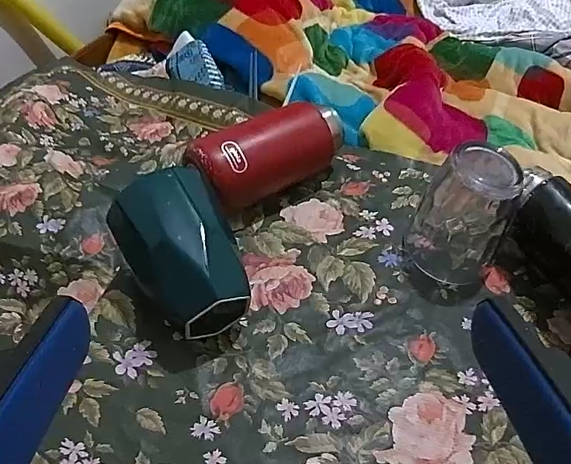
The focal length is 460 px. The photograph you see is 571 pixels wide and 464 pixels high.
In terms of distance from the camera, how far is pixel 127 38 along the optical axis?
749mm

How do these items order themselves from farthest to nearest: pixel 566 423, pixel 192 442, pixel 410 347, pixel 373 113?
pixel 373 113 > pixel 410 347 > pixel 192 442 > pixel 566 423

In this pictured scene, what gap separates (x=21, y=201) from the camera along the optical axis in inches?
14.17

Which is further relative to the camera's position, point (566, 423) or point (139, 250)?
point (139, 250)

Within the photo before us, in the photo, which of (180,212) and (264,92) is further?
(264,92)

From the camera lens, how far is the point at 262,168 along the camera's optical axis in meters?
0.318

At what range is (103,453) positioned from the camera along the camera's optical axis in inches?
8.53

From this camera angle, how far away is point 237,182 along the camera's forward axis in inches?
12.08

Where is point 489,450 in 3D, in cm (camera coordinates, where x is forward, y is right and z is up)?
(23.0, 11.8, -13.3)

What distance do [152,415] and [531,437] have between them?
0.683 ft

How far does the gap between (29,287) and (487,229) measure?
1.110 ft

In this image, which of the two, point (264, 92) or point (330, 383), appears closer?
point (330, 383)

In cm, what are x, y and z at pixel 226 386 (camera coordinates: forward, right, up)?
(25.4, -3.4, -9.0)

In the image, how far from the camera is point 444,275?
0.308 metres

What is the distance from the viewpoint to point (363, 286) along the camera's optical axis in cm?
30.7

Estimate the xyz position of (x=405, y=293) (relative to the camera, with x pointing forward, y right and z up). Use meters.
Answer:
(0.302, 0.081, -0.043)

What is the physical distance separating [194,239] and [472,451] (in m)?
0.202

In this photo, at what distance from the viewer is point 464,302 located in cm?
30.0

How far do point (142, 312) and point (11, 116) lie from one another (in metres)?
0.334

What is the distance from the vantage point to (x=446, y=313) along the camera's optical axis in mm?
294

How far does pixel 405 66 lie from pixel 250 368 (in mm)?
545

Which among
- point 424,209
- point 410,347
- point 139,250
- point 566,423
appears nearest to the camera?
point 566,423

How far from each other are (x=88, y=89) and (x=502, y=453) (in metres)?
0.648
